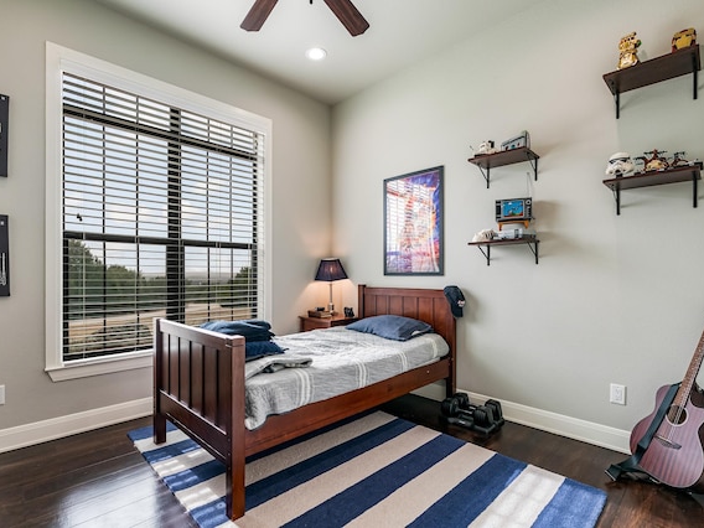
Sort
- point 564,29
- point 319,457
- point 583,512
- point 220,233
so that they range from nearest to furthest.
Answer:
1. point 583,512
2. point 319,457
3. point 564,29
4. point 220,233

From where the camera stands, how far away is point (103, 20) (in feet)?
9.05

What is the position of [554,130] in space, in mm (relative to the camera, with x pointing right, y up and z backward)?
(1431, 942, -2733)

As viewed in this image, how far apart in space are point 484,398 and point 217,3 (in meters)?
3.59

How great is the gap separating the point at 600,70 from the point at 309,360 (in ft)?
8.66

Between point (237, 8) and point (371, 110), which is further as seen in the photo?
point (371, 110)

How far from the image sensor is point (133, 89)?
2915 mm

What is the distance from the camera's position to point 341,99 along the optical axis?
4287mm

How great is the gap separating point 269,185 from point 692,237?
3.25m

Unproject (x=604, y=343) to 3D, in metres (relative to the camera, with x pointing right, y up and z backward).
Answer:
(1.64, -0.52, -2.52)

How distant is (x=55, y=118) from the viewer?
2534 mm

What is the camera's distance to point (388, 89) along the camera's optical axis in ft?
12.5

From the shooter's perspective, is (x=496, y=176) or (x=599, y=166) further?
(x=496, y=176)

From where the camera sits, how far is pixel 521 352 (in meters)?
2.90

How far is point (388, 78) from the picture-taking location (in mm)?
3815

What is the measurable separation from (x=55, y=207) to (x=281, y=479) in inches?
89.9

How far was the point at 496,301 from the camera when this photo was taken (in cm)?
303

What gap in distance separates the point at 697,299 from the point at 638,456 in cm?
94

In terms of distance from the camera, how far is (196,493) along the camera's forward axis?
1892 mm

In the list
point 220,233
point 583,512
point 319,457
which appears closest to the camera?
point 583,512

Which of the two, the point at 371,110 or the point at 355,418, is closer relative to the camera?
the point at 355,418

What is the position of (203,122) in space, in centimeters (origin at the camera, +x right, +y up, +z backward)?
(-131, 126, -336)

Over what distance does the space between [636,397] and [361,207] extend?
2.74m
